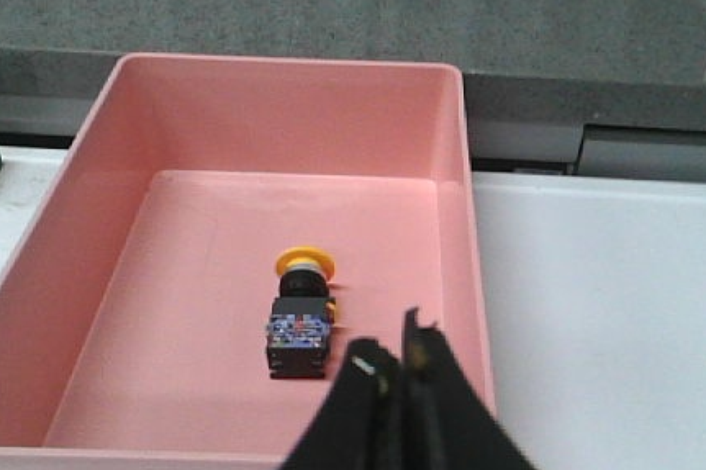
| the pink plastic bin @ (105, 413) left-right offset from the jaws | 16.0 centimeters left. |
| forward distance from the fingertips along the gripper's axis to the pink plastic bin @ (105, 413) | 27.8 centimeters. |
